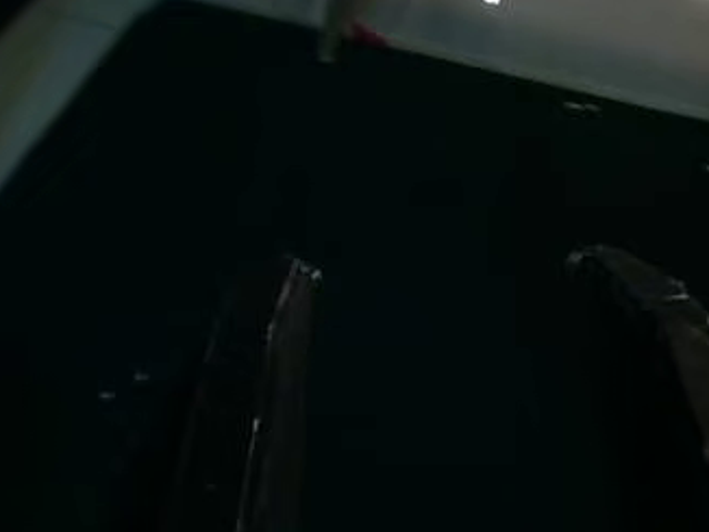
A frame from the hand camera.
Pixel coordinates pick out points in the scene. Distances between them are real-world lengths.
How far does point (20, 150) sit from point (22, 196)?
~7.3 cm
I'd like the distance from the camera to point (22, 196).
~103.5 cm
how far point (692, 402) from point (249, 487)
~3.8 cm
